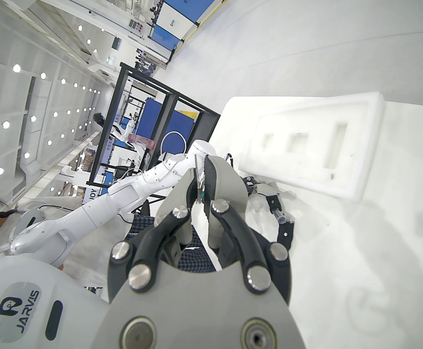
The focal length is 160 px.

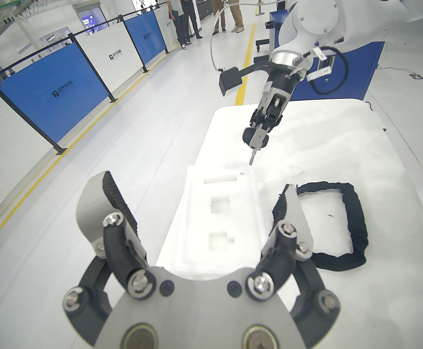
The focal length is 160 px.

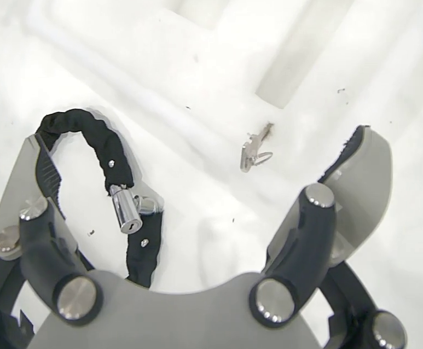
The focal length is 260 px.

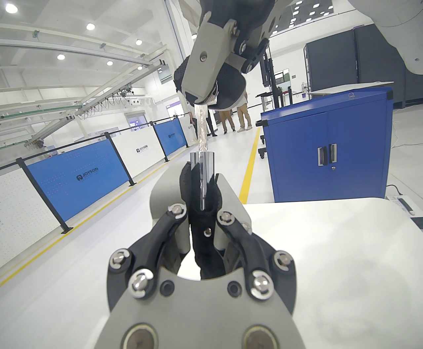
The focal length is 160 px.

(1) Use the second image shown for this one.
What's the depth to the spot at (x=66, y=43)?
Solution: 223.1 centimetres
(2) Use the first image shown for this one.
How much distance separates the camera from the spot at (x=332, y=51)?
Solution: 103.7 centimetres
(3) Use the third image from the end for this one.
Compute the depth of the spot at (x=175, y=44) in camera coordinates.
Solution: 472.4 centimetres
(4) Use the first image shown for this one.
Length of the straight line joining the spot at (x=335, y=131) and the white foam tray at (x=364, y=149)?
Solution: 6.7 centimetres
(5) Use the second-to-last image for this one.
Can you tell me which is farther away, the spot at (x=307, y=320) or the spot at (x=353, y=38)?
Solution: the spot at (x=307, y=320)
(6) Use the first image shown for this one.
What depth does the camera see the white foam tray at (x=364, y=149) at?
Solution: 26.1 centimetres
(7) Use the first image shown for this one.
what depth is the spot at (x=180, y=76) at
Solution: 376.7 centimetres
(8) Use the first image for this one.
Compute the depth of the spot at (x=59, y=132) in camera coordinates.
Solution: 507.9 centimetres
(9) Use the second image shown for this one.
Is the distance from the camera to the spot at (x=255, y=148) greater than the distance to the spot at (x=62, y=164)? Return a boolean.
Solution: false
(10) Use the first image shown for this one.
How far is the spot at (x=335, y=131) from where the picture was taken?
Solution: 31.1 centimetres
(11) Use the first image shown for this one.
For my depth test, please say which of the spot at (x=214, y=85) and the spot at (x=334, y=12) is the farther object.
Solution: the spot at (x=214, y=85)
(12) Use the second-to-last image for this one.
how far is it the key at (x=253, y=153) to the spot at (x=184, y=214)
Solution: 11.0 centimetres
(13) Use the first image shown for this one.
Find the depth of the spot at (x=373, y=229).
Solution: 24.4 centimetres
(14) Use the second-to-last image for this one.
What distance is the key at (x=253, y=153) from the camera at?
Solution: 18.0 centimetres
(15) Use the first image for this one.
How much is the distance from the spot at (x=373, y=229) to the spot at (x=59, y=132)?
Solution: 726.9 centimetres
